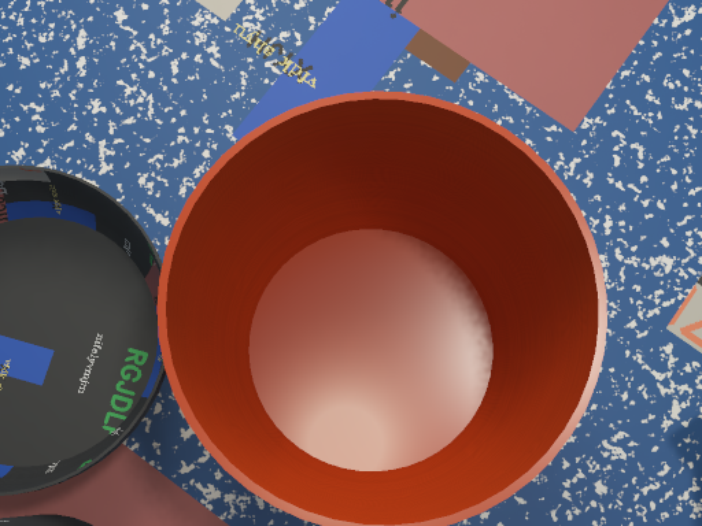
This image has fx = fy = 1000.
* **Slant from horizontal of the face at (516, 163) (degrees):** 89°
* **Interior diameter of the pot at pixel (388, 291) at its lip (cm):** 13 cm
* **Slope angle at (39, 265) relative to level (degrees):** 0°
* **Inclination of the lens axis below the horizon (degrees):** 77°
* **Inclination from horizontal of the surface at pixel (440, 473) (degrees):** 73°
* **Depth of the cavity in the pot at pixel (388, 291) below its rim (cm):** 10 cm
